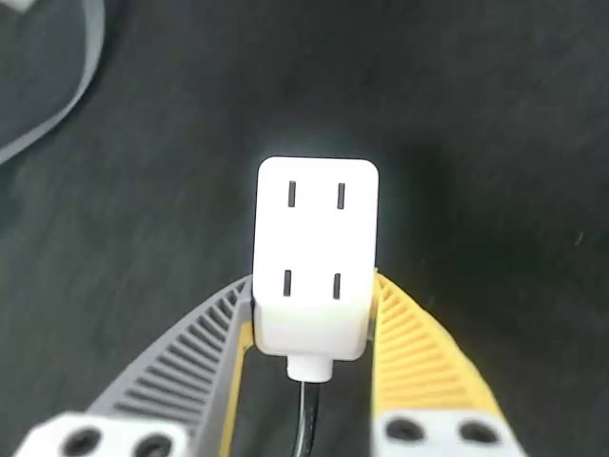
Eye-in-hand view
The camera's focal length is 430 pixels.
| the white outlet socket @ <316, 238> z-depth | 111 mm |
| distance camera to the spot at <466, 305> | 141 mm |
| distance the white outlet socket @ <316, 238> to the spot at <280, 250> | 10 mm |
